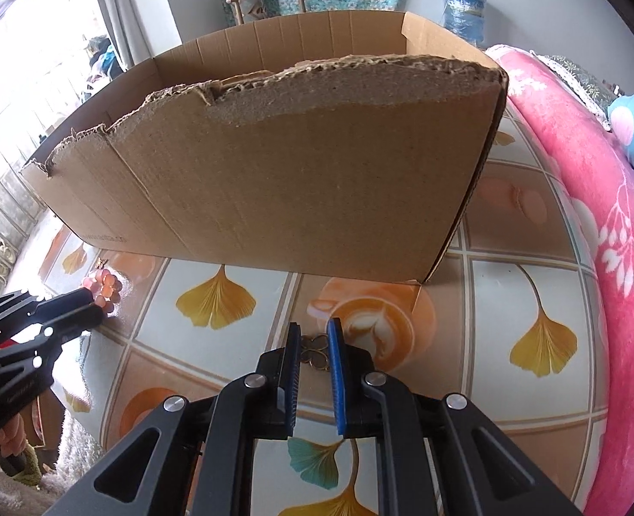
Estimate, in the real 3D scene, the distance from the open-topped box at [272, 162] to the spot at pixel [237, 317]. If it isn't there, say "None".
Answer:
9.2 cm
